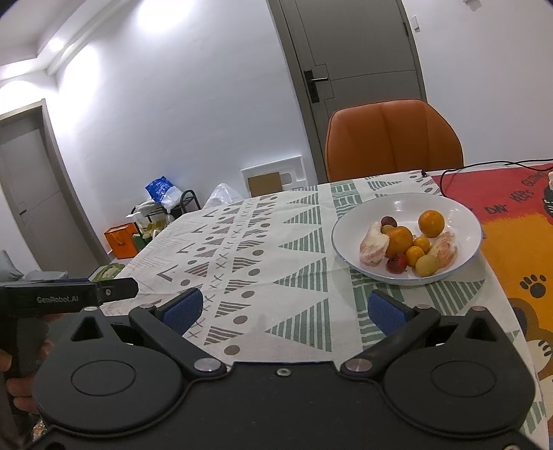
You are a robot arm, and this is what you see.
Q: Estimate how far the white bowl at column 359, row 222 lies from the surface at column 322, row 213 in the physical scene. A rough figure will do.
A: about 0.1 m
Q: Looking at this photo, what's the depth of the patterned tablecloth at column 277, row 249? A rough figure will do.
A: about 0.4 m
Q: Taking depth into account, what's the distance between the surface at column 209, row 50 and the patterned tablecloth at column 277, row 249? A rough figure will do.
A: about 1.7 m
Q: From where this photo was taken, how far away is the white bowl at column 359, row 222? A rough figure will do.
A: about 0.4 m
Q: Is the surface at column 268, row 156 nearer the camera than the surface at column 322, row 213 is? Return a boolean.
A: false
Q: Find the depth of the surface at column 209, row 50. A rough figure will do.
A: about 1.5 m
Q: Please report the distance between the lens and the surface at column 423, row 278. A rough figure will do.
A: about 0.2 m
